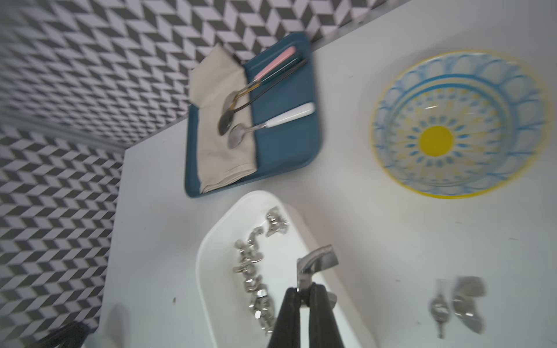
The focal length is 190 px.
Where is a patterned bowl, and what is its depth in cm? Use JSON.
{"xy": [458, 123], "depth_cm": 19.2}
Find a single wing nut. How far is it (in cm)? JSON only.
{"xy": [316, 265], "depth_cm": 9.8}
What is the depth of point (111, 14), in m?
0.299
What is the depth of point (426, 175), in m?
0.198
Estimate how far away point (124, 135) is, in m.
0.601
